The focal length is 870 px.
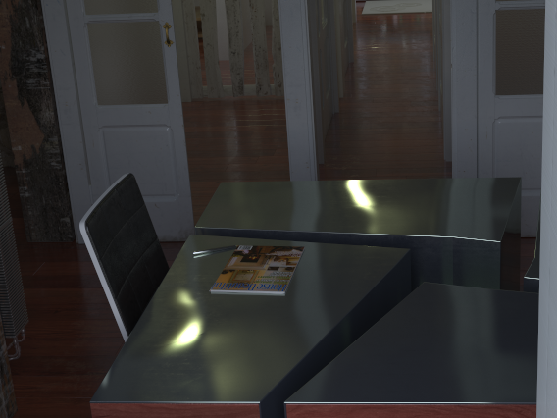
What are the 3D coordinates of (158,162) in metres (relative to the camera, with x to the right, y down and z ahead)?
(-0.60, -0.24, 4.43)

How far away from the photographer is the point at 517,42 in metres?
3.94

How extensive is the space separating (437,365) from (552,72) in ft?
3.86

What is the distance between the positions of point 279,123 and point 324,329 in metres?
4.28

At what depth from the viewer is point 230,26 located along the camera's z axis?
22.9 ft

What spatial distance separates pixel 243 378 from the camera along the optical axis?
6.98ft

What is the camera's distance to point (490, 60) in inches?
156

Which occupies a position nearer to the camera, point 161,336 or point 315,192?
point 161,336

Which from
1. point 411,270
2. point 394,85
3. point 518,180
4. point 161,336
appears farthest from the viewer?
point 394,85

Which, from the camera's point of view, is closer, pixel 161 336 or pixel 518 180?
pixel 161 336

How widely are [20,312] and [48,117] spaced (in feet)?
4.88

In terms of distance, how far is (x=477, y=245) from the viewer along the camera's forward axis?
2754 millimetres

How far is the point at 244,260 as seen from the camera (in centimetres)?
272

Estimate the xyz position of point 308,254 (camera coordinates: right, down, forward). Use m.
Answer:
(0.09, 0.14, 2.74)

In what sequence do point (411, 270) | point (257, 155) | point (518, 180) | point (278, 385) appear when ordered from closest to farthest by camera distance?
point (278, 385) < point (411, 270) < point (518, 180) < point (257, 155)

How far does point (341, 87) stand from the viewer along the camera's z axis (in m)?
7.02

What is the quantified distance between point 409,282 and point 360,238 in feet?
0.76

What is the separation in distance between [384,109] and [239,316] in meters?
4.45

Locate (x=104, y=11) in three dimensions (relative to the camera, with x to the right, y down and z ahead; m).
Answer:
(-0.83, -0.95, 4.17)

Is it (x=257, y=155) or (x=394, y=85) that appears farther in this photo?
(x=394, y=85)

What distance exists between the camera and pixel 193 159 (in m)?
5.82

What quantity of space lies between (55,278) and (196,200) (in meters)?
1.07

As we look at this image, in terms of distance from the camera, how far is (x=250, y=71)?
26.8 feet
